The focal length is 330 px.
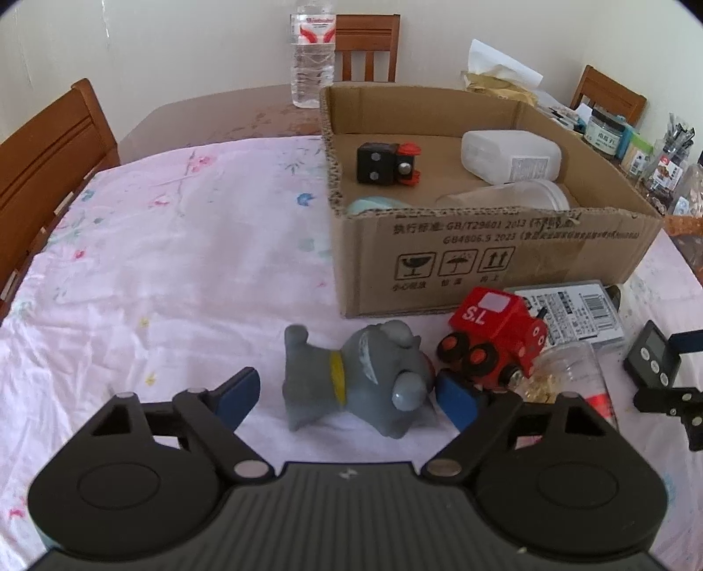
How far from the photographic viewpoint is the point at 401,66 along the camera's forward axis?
103.9 cm

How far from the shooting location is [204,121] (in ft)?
1.366

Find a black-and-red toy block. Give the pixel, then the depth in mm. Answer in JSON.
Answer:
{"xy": [386, 163], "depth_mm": 237}

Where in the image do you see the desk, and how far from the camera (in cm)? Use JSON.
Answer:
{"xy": [154, 264], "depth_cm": 21.6}

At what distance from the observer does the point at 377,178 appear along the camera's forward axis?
0.246 metres

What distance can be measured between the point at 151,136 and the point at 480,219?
19.62 inches

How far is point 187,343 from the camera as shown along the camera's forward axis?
177mm

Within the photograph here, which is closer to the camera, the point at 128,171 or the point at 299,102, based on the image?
the point at 128,171

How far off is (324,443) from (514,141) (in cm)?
28.5

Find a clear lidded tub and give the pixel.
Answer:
[519, 195]

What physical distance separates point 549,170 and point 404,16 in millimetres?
1104

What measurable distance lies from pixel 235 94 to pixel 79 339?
533 millimetres

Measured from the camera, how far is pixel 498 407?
8.2 cm

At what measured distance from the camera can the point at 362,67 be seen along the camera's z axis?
996 millimetres

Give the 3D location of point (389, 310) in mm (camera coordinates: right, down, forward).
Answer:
(24, 9, 191)

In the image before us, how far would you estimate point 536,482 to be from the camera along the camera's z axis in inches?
1.98

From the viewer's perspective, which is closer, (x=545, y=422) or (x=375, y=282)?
(x=545, y=422)

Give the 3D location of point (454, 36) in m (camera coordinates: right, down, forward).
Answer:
(0.416, -1.011, 0.933)

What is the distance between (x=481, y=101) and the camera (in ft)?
1.034

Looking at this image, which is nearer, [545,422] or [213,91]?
[545,422]
